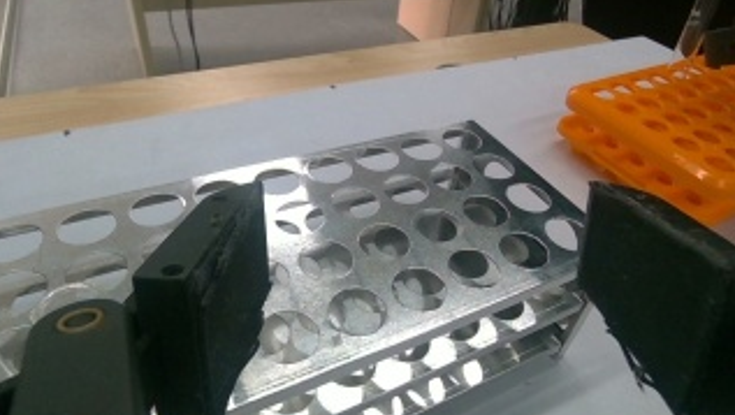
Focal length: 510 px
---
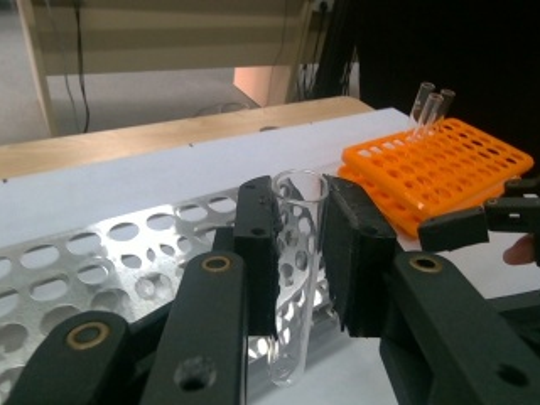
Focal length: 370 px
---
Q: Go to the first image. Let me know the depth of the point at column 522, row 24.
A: around 1476 mm
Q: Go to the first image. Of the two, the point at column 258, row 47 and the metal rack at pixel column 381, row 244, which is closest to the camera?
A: the metal rack at pixel column 381, row 244
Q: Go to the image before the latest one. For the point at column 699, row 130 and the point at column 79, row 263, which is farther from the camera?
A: the point at column 699, row 130
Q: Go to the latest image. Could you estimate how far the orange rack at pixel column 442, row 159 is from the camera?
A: around 431 mm
